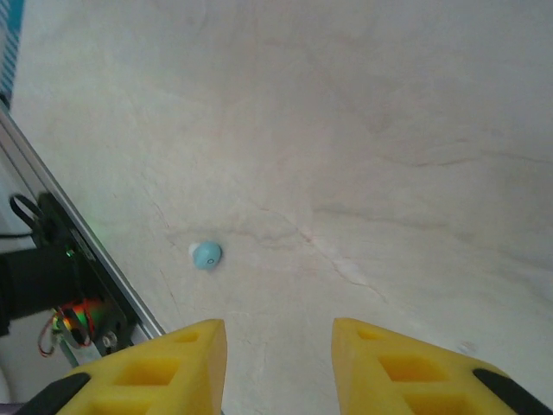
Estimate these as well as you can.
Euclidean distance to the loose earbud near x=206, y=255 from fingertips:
138 mm
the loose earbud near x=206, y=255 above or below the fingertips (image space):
above
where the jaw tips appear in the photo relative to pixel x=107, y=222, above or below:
below
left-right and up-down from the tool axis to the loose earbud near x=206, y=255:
left by 46 mm; down by 54 mm
